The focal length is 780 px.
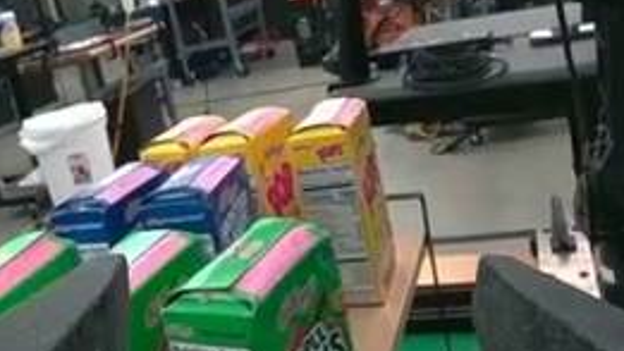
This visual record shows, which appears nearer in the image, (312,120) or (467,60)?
(312,120)

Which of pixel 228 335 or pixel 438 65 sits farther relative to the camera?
pixel 438 65

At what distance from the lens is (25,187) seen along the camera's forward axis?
437.0cm

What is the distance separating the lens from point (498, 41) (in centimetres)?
131.2

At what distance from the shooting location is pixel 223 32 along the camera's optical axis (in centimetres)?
520.1

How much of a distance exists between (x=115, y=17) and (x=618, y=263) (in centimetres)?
470.5

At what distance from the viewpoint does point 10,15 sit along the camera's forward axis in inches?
164.53

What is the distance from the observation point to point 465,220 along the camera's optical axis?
10.334 ft

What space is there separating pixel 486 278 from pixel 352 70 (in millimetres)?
1154

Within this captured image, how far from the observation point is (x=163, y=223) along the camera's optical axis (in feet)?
1.35

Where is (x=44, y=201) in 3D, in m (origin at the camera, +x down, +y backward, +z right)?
(0.147, -4.217, -1.506)

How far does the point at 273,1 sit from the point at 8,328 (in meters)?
5.33

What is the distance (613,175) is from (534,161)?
10.180 ft

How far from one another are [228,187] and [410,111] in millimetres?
765

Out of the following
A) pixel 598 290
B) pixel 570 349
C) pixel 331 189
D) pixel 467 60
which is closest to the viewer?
pixel 570 349

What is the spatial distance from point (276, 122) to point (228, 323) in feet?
0.89

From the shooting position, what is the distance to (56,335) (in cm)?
7.7

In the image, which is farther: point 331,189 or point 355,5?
point 355,5

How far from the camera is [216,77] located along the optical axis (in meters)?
5.32

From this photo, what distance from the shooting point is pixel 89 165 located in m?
3.63

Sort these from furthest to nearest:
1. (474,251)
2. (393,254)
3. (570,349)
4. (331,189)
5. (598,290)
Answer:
(474,251) → (598,290) → (393,254) → (331,189) → (570,349)

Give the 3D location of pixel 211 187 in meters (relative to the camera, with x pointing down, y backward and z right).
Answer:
(0.006, -0.414, -0.055)

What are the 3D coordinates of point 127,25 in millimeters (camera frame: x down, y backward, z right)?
(-997, -4999, -1224)
